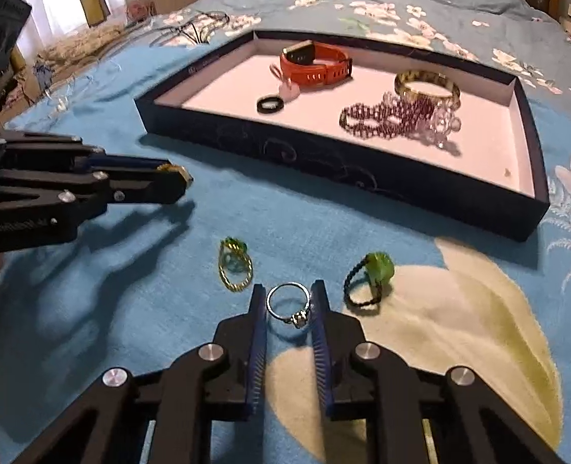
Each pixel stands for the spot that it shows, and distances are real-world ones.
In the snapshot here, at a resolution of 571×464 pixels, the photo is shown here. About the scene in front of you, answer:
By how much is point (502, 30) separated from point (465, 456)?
1.189 m

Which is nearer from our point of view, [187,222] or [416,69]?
[187,222]

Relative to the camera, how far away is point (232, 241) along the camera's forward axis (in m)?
0.151

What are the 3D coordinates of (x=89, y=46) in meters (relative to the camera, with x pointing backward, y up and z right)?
(-1.551, 1.249, -1.347)

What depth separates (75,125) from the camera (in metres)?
0.279

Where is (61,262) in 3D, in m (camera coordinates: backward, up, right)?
(-0.163, -0.022, -0.143)

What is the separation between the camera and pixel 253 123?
17.9 cm

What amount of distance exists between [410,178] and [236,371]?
127mm

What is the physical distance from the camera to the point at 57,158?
0.141 metres

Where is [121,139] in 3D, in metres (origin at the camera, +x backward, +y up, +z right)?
(-0.243, 0.081, -0.146)

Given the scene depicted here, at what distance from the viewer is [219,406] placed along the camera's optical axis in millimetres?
66

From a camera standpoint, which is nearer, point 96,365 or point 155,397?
point 155,397

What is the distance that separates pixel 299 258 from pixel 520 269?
120 millimetres

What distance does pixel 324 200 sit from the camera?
0.174m

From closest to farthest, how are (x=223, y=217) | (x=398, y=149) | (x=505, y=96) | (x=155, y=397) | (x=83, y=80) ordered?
(x=155, y=397) < (x=223, y=217) < (x=398, y=149) < (x=505, y=96) < (x=83, y=80)

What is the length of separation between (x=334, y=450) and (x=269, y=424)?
0.088 feet

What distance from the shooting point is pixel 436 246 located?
147mm

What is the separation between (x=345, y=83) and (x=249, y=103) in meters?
0.090

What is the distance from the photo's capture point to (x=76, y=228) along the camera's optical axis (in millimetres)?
108

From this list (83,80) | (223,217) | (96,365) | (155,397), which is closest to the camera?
(155,397)

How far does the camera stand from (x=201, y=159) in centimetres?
20.9

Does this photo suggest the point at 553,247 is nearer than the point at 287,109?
Yes

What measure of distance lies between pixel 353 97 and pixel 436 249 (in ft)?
0.517
